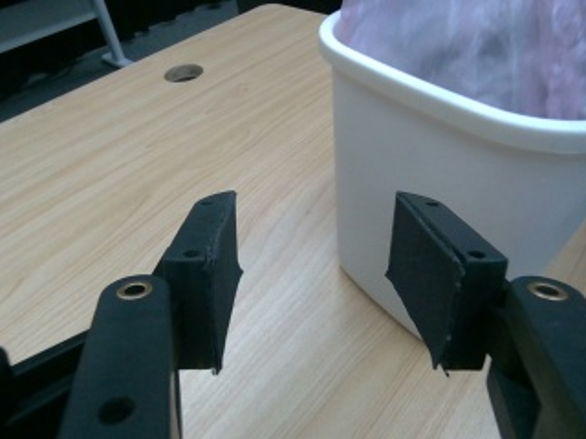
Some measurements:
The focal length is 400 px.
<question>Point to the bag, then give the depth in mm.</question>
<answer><517, 46>, 138 mm</answer>
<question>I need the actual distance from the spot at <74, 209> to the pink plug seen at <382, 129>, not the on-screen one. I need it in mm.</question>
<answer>I can't answer that: there isn't a pink plug in the photo.</answer>
